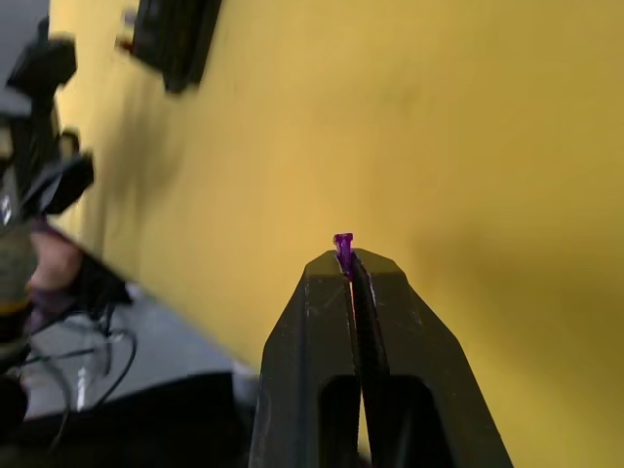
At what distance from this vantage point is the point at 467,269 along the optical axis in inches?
4.15

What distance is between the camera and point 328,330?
0.211 ft

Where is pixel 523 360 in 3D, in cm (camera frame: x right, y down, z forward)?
(5.2, 3.2, 9.5)

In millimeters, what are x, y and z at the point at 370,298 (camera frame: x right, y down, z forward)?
(11, 13, 75)

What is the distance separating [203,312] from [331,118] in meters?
0.128

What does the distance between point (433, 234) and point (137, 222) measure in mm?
227

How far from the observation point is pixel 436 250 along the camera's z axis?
0.112m

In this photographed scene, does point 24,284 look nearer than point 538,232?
No

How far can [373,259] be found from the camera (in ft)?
0.297

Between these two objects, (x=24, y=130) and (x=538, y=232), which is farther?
(x=24, y=130)

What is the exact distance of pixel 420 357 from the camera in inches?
2.47

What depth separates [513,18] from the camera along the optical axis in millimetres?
98

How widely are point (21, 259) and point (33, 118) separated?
0.146 m

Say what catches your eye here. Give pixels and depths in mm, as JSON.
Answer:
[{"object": "purple fuse", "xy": [343, 243], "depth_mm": 101}]

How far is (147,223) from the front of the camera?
10.32 inches

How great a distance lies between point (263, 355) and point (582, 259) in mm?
74

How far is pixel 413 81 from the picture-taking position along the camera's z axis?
0.119 m

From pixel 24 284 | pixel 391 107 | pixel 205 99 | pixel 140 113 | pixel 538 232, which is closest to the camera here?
pixel 538 232
